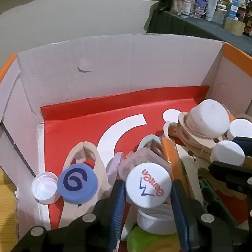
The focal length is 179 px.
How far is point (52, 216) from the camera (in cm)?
14.2
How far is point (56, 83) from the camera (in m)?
0.181
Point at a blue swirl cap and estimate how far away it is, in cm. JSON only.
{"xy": [77, 183], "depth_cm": 11.5}
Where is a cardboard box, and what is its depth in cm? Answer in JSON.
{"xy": [118, 65], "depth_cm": 20.0}
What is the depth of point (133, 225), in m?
0.125
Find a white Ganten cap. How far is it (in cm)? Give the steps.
Location: (149, 184)
Edges: (125, 188), (171, 183)
Size in pixels = sqrt((171 - 125)**2 + (188 - 183)**2) = 46 px
Physical size ~ 3.0 cm
Distance = focal length * physical size / size in pixels = 179 * 3.0 / 46 = 11.7 cm
